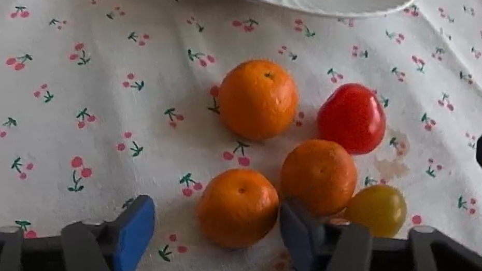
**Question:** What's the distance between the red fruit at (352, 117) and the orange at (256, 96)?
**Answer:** 53 mm

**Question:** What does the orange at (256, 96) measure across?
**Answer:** 40 mm

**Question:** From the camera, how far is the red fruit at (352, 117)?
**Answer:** 194 mm

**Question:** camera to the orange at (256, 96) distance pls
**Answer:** 187 mm

